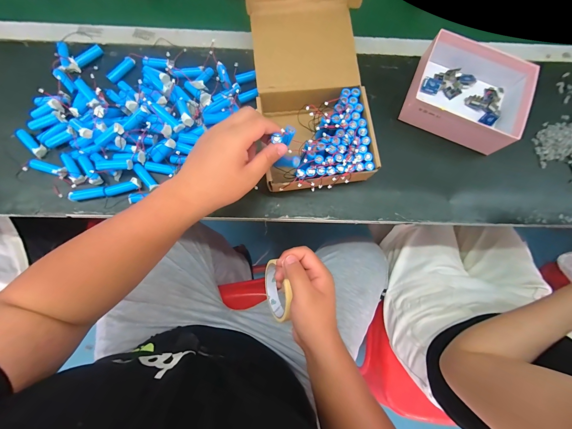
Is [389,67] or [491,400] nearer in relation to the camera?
[491,400]

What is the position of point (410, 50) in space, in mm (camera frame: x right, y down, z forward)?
(227, -299, 457)

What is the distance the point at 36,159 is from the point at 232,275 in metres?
0.532

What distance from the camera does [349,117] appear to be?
1.223 ft

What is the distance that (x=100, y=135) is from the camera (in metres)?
0.381

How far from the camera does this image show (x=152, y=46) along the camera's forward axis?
442 millimetres

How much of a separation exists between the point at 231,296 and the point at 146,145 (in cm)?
42.2

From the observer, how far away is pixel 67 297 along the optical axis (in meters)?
0.271

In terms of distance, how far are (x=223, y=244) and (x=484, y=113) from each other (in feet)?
2.201

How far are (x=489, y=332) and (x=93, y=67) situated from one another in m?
0.762

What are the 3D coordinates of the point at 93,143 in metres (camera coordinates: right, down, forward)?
(-0.299, -0.111, 0.389)

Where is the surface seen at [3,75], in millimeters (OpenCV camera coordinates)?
(-499, -245, 442)

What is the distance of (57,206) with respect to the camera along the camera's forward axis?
15.10 inches

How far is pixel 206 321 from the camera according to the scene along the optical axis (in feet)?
1.578

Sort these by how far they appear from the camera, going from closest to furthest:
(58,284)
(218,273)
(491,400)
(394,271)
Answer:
(58,284)
(491,400)
(394,271)
(218,273)

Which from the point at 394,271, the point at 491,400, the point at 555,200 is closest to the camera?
the point at 491,400

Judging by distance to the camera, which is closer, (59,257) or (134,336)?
(59,257)

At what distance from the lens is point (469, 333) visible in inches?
15.34

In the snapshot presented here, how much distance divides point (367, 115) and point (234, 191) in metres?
0.234

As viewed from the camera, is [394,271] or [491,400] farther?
[394,271]

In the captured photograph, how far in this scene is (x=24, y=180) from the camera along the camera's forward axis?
382 millimetres

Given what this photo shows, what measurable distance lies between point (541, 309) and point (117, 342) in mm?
671

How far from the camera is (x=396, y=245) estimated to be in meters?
0.630
